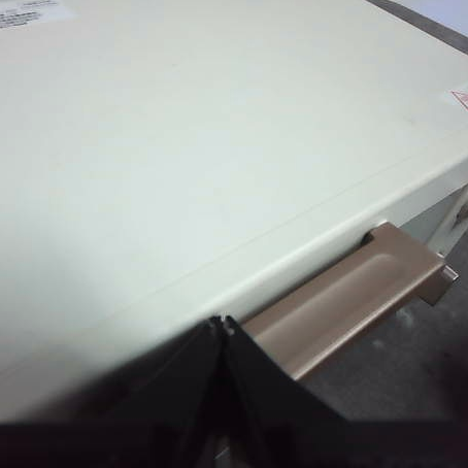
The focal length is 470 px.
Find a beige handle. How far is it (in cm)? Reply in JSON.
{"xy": [347, 300], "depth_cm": 16.3}
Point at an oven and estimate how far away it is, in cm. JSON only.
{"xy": [142, 144], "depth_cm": 18.8}
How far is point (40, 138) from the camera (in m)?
0.184
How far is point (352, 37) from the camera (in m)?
0.281
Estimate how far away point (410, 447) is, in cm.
5.3
